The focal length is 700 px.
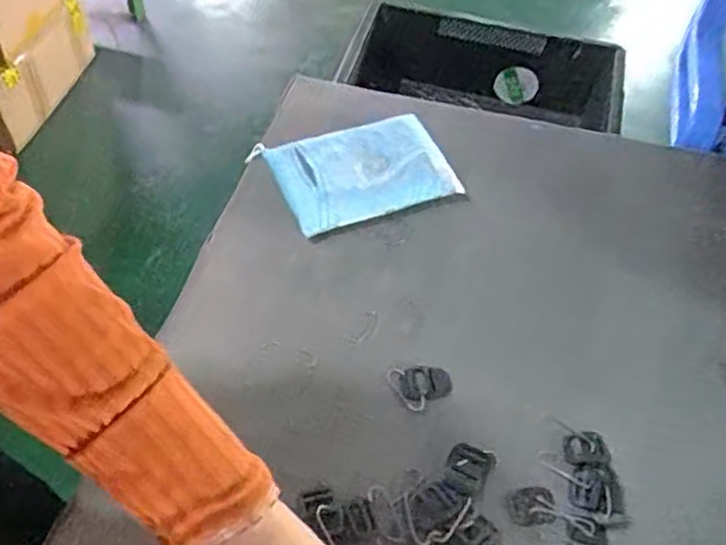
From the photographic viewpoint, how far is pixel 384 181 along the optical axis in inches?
27.36

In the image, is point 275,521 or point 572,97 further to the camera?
point 572,97

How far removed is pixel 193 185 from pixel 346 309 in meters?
1.074

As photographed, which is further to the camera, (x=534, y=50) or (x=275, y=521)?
(x=534, y=50)

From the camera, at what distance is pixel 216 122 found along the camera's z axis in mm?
1840

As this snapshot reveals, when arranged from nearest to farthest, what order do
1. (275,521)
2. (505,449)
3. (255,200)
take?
(275,521)
(505,449)
(255,200)

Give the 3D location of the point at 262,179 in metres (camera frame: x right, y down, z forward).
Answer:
(-0.105, -0.094, 0.706)

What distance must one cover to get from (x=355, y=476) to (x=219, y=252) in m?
0.263

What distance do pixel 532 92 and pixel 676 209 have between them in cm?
44.1

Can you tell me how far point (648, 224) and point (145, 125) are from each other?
4.542 ft

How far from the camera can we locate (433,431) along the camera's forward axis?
0.549m

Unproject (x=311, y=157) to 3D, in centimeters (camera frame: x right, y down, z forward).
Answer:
(-5.3, -11.1, 68.4)

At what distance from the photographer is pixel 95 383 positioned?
30.2 centimetres

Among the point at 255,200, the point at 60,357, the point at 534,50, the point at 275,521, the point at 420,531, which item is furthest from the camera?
the point at 534,50

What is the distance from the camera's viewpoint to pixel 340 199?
26.49 inches

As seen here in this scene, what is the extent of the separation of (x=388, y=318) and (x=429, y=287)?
51mm

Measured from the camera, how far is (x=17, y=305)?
0.928 ft

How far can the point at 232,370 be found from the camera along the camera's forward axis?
1.879ft

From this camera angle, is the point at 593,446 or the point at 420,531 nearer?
the point at 420,531

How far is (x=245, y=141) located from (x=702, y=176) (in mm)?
1187

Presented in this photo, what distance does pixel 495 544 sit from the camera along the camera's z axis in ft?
1.620

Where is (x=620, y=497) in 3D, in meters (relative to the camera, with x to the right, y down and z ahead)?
(0.186, 0.166, 0.533)

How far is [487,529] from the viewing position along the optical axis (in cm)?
50.0
